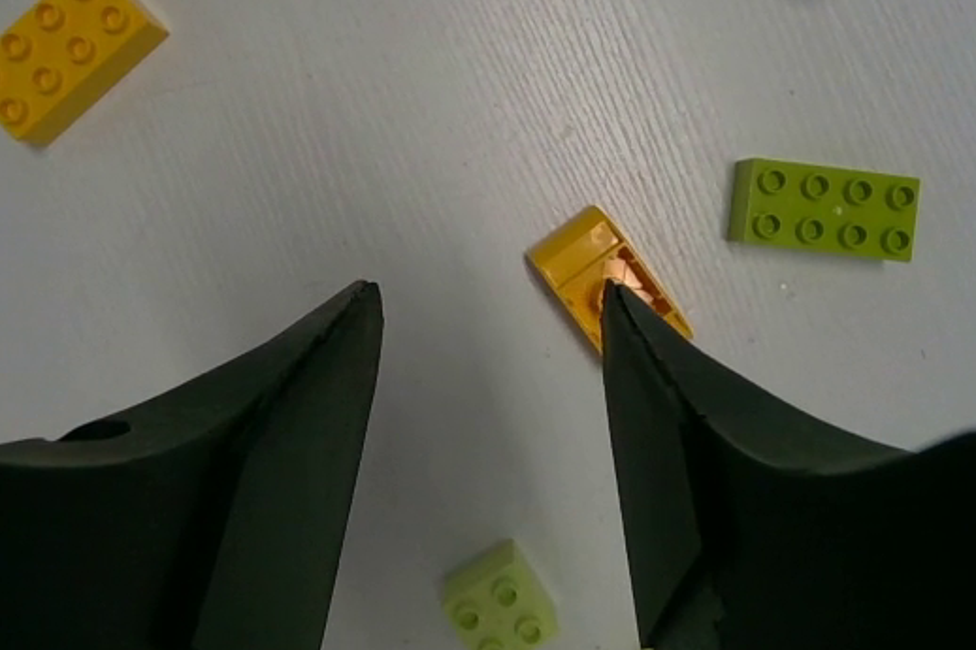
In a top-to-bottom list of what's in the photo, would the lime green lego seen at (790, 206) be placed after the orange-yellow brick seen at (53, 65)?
yes
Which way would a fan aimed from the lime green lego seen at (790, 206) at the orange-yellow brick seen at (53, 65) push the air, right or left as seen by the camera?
left
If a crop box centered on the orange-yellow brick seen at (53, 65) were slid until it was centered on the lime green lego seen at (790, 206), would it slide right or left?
right
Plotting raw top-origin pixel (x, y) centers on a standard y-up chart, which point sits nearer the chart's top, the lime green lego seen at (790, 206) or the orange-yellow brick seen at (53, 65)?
the lime green lego
